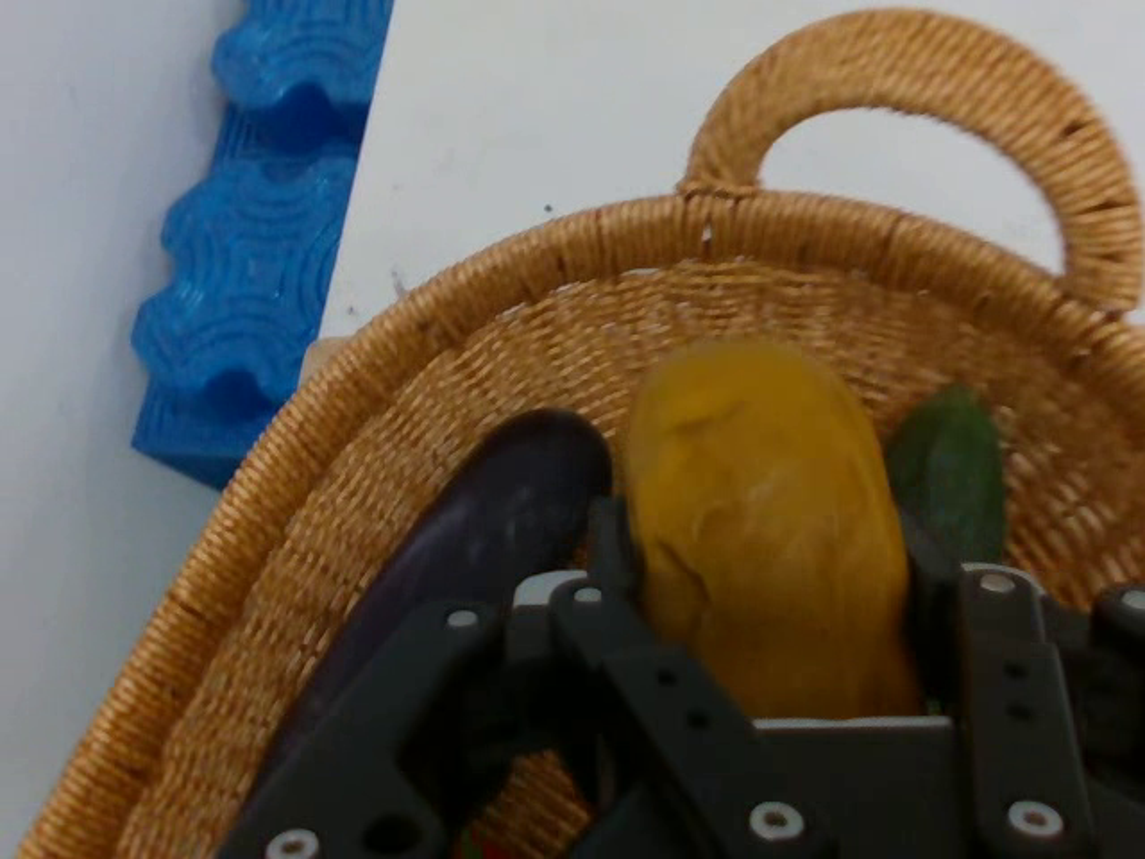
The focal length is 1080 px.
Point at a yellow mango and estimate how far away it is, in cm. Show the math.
Pixel: (770, 519)
Edge pixels: (643, 562), (897, 511)
Size in the image = sqrt((897 - 643)^2 + (562 - 511)^2) = 259 px
Actual size: about 4.1 cm
Distance = focal length * actual size / size in the image = 1080 * 4.1 / 259 = 17.1 cm
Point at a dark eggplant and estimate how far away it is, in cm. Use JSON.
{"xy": [485, 539], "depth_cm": 28.4}
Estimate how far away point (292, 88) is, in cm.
51.2
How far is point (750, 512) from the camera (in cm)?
16.3
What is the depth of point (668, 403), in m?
0.182
